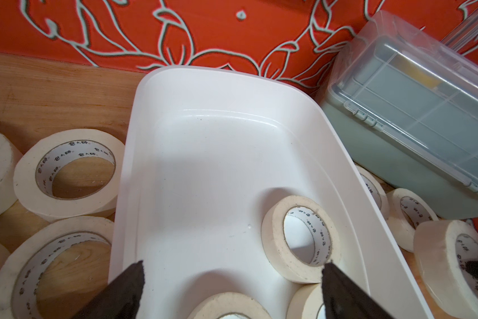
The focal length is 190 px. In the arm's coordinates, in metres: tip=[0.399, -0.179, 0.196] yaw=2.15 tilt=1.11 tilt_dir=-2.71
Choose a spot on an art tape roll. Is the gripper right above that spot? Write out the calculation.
Art tape roll: pixel (448, 243)
Going straight down, the gripper lands at: (188, 292)
Gap right in the picture ≈ 0.384 m
Gap up in the picture ≈ 0.063 m
Picture right, in the arm's axes = (cos(yaw), sin(yaw)) = (cos(2.15), sin(2.15)) = (-0.547, 0.837)
Picture up, in the arm's axes = (-sin(yaw), cos(yaw)) = (-0.837, -0.547)
Move = gap right * picture right + gap up * picture up = 0.384 * (-0.547, 0.837) + 0.063 * (-0.837, -0.547) = (-0.263, 0.287) m
Target = tip + move = (0.399, -0.179) + (-0.263, 0.287) = (0.136, 0.108) m
Length of the move = sqrt((-0.263)^2 + 0.287^2) = 0.389 m
Lined up (within 0.02 m)? 0.389 >= 0.02, so no
